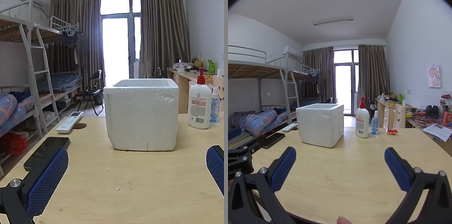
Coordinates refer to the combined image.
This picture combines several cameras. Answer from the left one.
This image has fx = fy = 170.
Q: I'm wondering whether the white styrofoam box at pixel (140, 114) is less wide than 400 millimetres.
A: yes
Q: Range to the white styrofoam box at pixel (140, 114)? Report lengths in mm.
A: approx. 380 millimetres
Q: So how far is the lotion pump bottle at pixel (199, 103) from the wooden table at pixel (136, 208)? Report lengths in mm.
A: approx. 371 millimetres
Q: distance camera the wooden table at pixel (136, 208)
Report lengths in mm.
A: approx. 228 millimetres
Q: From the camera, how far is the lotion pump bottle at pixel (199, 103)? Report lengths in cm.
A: approx. 50.0 centimetres
